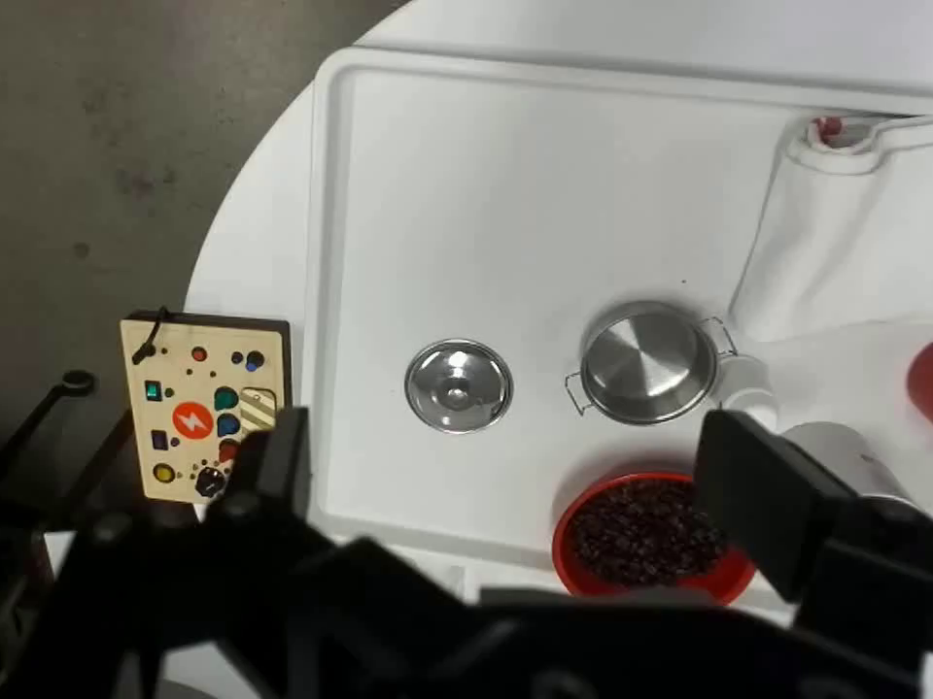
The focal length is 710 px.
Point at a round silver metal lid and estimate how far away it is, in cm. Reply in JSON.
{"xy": [458, 380], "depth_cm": 62.7}
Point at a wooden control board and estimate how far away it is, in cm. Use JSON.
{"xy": [207, 362], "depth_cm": 64.5}
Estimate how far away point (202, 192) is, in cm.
137.1
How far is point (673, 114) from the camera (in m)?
0.510
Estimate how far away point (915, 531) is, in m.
0.111
